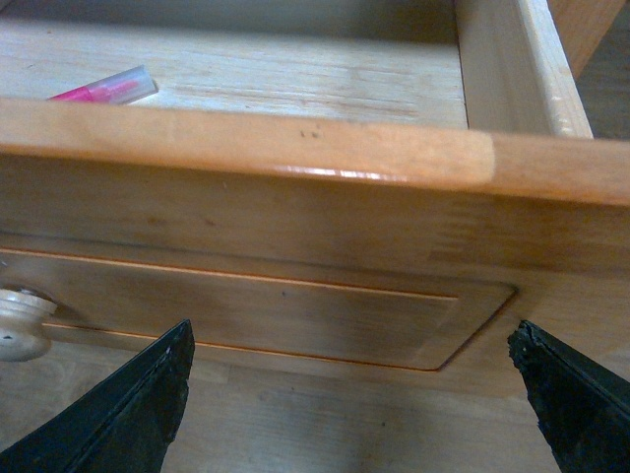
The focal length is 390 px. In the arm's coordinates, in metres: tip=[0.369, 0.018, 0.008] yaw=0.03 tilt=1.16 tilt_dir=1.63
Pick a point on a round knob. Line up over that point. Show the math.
Round knob: pixel (20, 319)
Going straight down, the gripper lands at: (346, 329)
Gap right in the picture ≈ -0.099 m
Gap up in the picture ≈ 0.008 m
Picture right, in the arm's axes = (cos(yaw), sin(yaw)) = (cos(0.03), sin(0.03)) = (1.000, 0.030)
Picture up, in the arm's axes = (-sin(yaw), cos(yaw)) = (-0.030, 1.000)
Move = gap right · picture right + gap up · picture up = -0.099 · (1.000, 0.030) + 0.008 · (-0.030, 1.000) = (-0.099, 0.005) m
New position = tip + move = (0.369, 0.018) + (-0.099, 0.005) = (0.270, 0.023) m
Length of the move = √((-0.099)² + 0.005²) = 0.099 m
Lined up to begin with (within 0.02 m)? 0.099 ≥ 0.02, so no
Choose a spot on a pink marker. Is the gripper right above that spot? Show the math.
Pink marker: pixel (103, 91)
Going straight down, the gripper lands at: (346, 329)
Gap right in the picture ≈ -0.133 m
Gap up in the picture ≈ 0.159 m
Picture right, in the arm's axes = (cos(yaw), sin(yaw)) = (cos(0.03), sin(0.03)) = (1.000, 0.030)
Picture up, in the arm's axes = (-sin(yaw), cos(yaw)) = (-0.030, 1.000)
Move = gap right · picture right + gap up · picture up = -0.133 · (1.000, 0.030) + 0.159 · (-0.030, 1.000) = (-0.138, 0.155) m
New position = tip + move = (0.369, 0.018) + (-0.138, 0.155) = (0.231, 0.173) m
Length of the move = √((-0.138)² + 0.155²) = 0.208 m
Lined up (within 0.02 m)? 0.208 ≥ 0.02, so no
